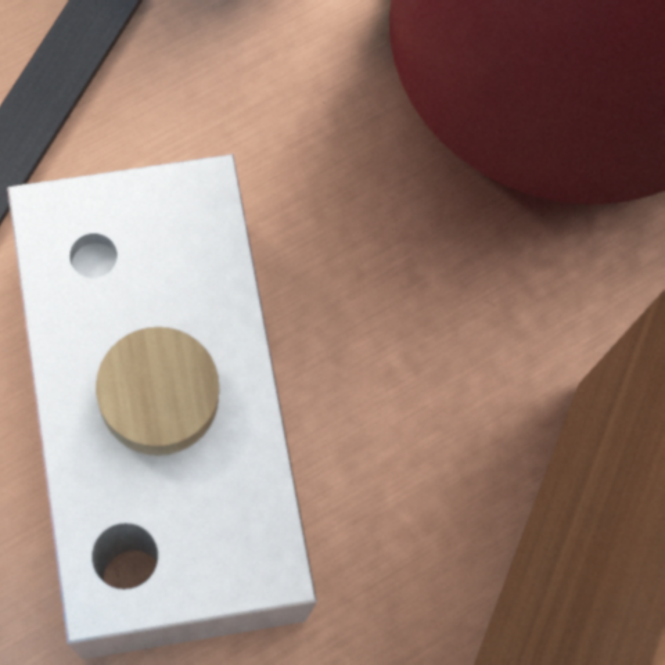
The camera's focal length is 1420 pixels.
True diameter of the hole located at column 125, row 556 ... 12 mm
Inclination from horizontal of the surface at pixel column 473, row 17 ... 86 deg
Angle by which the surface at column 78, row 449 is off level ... 0 deg
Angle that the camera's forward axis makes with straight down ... 19 deg
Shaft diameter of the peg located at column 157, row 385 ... 23 mm
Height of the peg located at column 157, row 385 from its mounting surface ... 8 mm
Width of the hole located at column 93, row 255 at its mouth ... 10 mm
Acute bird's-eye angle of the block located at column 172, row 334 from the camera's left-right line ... 79 deg
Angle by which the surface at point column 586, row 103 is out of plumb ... 4 deg
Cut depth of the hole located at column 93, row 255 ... 6 mm
